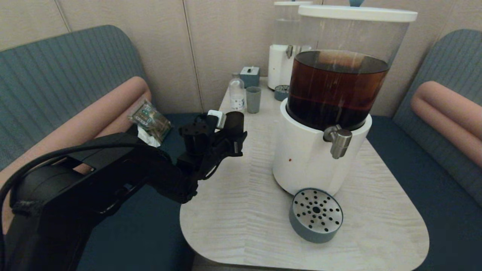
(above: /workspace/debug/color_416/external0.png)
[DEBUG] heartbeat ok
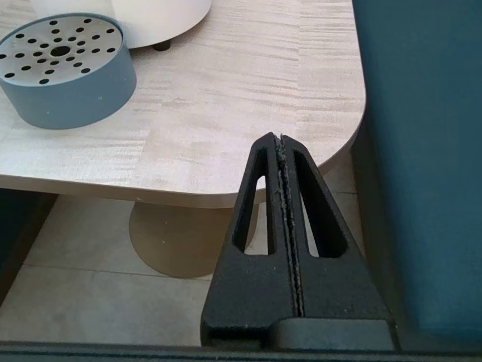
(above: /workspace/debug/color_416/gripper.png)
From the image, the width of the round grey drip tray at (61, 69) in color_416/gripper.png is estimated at 111 millimeters.
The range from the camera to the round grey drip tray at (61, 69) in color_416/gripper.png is 315 millimeters.
